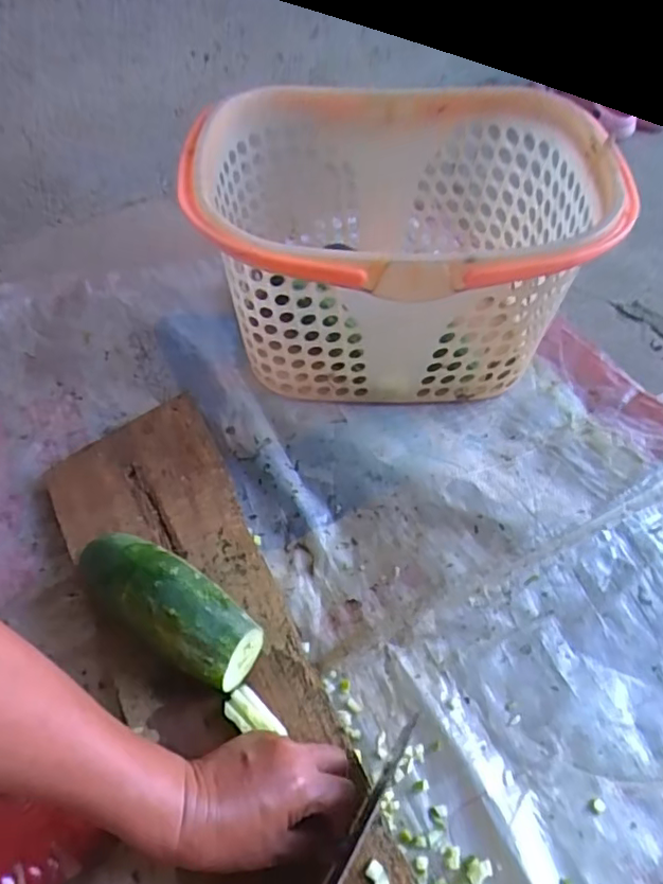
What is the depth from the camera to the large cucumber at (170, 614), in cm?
49.2
